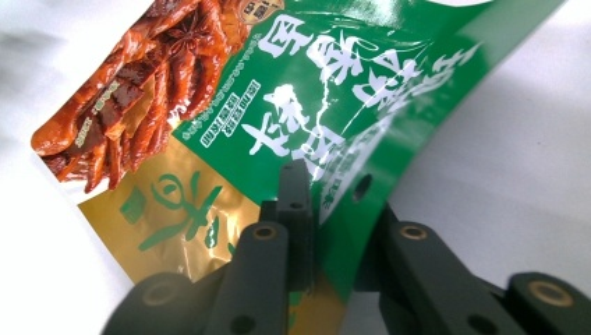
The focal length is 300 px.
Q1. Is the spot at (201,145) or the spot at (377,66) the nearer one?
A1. The spot at (377,66).

